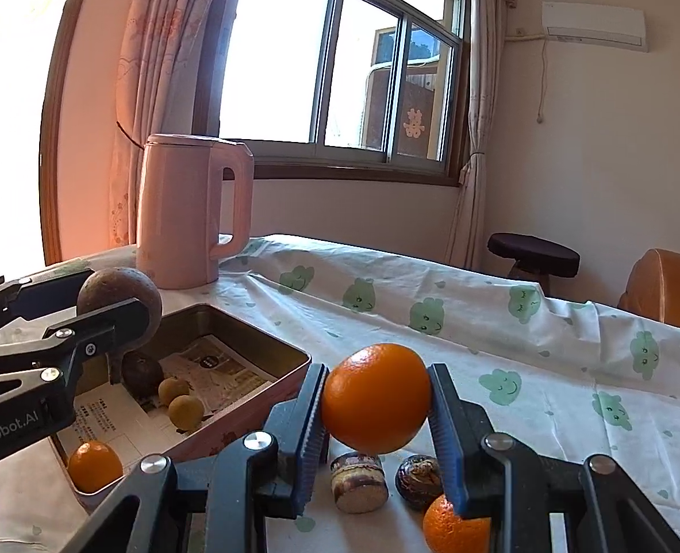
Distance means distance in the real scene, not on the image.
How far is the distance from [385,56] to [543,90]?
1212mm

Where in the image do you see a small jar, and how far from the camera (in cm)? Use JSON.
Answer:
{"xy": [359, 482], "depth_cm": 16.9}

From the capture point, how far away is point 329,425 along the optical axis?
0.327 ft

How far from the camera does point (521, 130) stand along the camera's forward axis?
2.132 m

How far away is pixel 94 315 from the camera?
0.399 ft

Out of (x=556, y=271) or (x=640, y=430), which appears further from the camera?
(x=556, y=271)

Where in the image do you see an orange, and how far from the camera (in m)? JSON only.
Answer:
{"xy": [376, 396], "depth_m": 0.095}

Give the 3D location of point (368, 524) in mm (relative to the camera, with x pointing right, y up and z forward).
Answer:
(13, -144, 168)

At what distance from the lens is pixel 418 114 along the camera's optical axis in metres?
2.015

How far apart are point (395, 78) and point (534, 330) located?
1776mm

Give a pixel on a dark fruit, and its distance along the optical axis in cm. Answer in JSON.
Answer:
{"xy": [142, 373], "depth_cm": 24.9}

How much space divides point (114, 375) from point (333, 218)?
1.511 metres

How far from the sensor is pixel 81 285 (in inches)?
6.28

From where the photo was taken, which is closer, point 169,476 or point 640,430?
point 169,476

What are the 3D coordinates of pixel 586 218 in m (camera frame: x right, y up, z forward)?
(1.624, 0.400, 1.907)

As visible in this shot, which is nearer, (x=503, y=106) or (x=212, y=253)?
(x=212, y=253)

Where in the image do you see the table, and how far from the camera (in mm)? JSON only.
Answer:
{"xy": [572, 450], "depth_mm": 213}

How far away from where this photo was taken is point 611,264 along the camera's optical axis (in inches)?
71.52

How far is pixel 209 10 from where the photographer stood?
90.9 cm

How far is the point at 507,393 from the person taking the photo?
29.7 centimetres

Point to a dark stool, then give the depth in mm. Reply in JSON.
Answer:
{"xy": [534, 254], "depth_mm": 1759}
